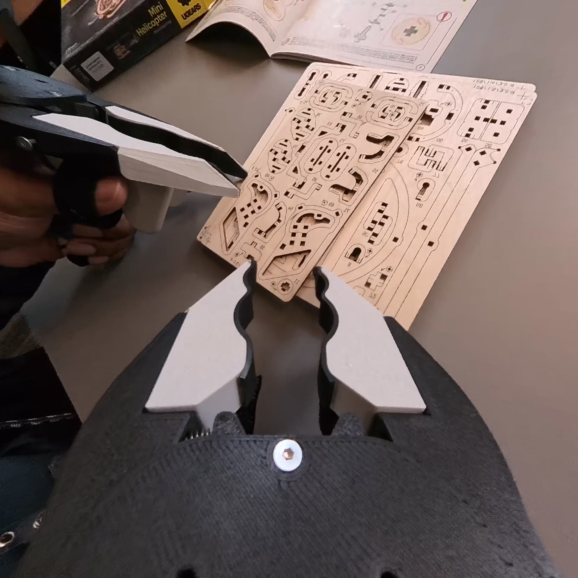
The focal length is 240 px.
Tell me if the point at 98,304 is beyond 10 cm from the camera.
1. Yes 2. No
1
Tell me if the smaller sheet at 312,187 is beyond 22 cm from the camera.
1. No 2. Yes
1
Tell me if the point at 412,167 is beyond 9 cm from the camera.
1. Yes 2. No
1
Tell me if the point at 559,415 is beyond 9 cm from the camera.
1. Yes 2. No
1
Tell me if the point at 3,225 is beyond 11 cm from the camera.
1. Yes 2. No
1
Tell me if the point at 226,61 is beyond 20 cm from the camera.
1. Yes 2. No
1
